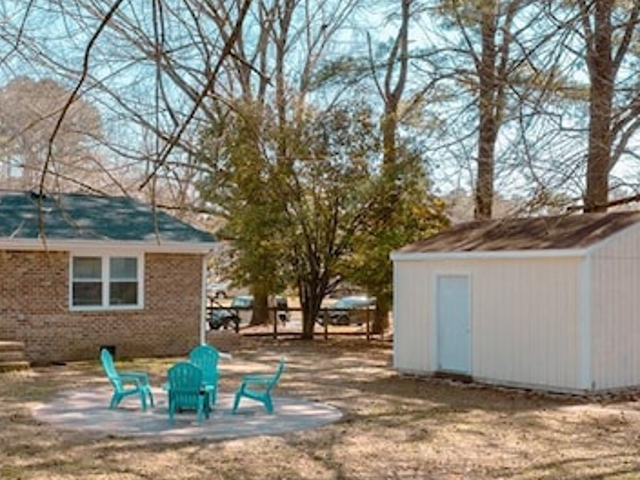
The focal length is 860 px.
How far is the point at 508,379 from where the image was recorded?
1430cm

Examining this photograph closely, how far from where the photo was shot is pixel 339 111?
24.8 meters

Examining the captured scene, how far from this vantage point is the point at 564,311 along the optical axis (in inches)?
528

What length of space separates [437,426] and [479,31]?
19.8 ft

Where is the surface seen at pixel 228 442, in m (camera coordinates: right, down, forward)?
(-0.99, 2.19, 9.19)

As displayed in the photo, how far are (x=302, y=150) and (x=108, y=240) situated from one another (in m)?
9.02

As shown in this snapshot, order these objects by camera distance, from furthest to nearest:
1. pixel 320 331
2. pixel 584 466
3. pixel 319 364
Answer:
pixel 320 331, pixel 319 364, pixel 584 466

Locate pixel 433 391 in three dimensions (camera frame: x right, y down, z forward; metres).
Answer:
(1.80, 2.43, 13.96)

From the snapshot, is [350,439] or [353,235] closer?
[350,439]

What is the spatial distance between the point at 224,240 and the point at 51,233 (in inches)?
387

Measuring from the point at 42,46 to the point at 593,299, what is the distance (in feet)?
34.9

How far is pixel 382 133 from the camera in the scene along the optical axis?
25275 millimetres

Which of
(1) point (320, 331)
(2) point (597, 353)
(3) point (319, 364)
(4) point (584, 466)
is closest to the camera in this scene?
(4) point (584, 466)

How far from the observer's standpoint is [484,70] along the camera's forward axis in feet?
40.3

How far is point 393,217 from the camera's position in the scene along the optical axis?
24659 millimetres

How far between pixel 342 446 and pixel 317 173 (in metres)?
15.8

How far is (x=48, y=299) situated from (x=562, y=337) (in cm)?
1001

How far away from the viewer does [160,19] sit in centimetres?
361

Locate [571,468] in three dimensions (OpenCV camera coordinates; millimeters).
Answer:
(2415, 2206, 8526)

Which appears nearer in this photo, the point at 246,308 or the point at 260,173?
the point at 260,173

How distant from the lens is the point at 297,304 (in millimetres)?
43337

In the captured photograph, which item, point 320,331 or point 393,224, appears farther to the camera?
point 320,331

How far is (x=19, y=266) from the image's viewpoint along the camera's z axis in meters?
17.0
